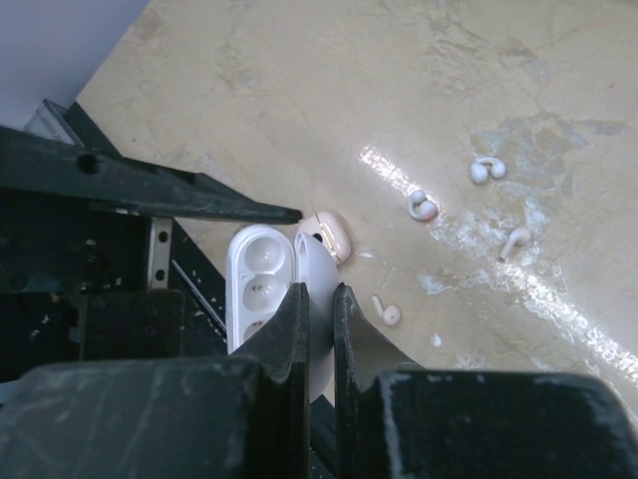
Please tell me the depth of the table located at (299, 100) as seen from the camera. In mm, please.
Roughly 425 millimetres.

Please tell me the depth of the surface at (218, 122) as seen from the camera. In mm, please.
Roughly 459 millimetres.

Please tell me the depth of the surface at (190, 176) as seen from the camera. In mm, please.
Roughly 205 millimetres.

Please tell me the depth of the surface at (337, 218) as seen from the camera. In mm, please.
Roughly 384 millimetres.

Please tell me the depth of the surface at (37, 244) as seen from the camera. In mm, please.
Roughly 155 millimetres.

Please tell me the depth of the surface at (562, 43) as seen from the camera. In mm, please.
Roughly 338 millimetres.

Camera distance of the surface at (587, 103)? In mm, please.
Roughly 322 millimetres.

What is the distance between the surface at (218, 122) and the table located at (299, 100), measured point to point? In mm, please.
Roughly 104 millimetres.

